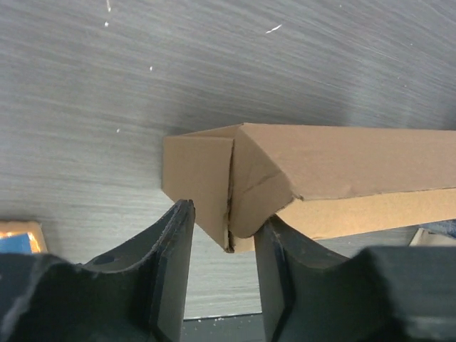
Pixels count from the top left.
With respect to the gripper tips, the lateral displacement of the paper box at column 335, row 182 is 49 mm right.
